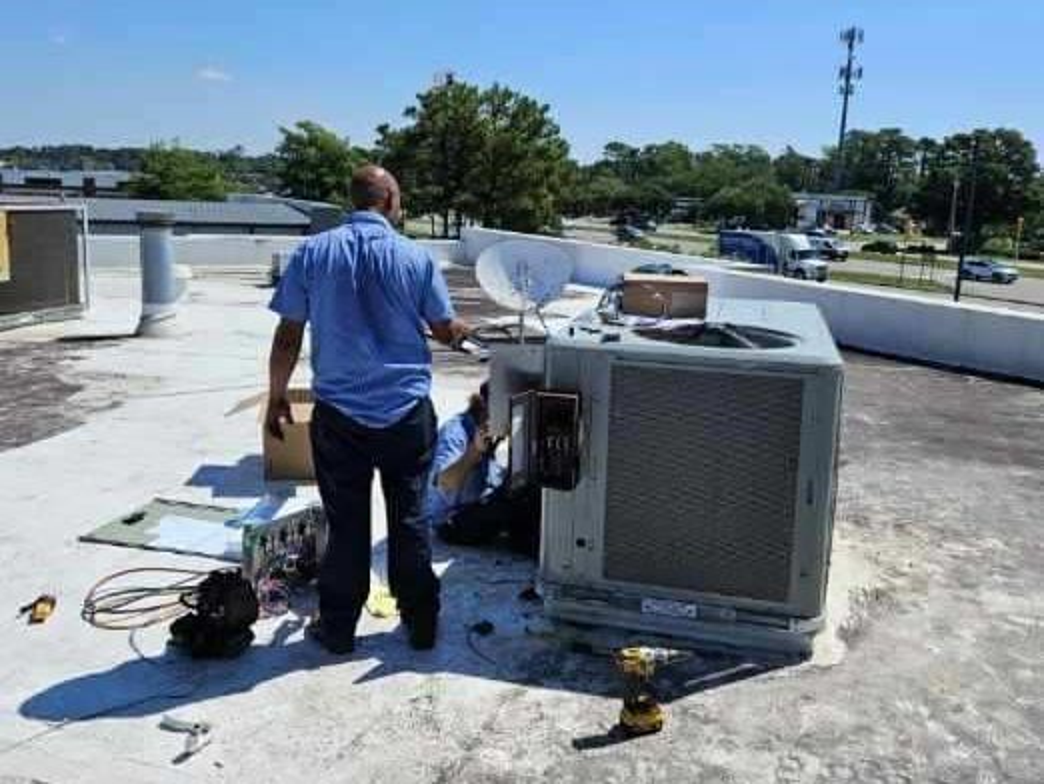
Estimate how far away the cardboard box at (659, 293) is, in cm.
414.8
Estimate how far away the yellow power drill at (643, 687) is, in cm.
305.3
